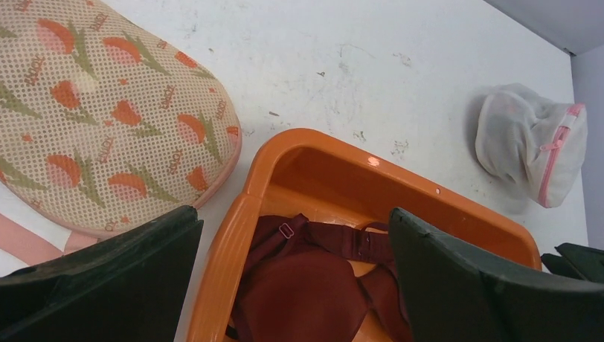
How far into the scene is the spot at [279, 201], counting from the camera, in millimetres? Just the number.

357

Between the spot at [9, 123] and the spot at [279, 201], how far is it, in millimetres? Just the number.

234

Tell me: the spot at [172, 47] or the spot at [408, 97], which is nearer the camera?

spot at [172, 47]

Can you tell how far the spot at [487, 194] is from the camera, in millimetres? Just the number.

529

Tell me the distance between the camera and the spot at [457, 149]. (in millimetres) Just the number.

513

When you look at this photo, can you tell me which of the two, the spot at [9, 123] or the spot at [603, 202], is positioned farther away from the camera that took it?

spot at [603, 202]

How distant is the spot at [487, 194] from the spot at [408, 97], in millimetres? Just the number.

214

